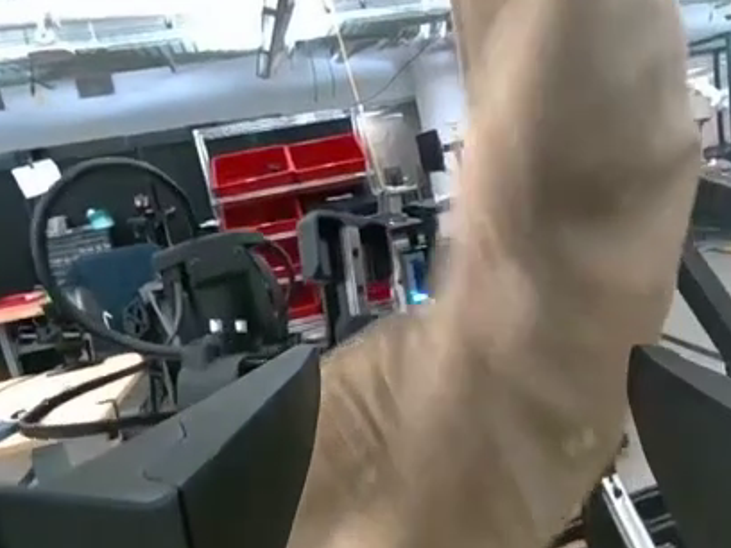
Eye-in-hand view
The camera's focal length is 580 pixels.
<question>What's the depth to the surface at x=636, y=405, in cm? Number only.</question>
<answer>10</answer>
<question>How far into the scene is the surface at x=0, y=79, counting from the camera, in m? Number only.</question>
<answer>4.63</answer>
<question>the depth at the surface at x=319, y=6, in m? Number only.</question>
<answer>4.66</answer>
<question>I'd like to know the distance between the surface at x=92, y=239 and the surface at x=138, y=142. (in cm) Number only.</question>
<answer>86</answer>
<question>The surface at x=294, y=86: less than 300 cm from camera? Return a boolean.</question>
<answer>False</answer>
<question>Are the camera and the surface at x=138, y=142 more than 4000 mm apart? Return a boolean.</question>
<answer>True</answer>
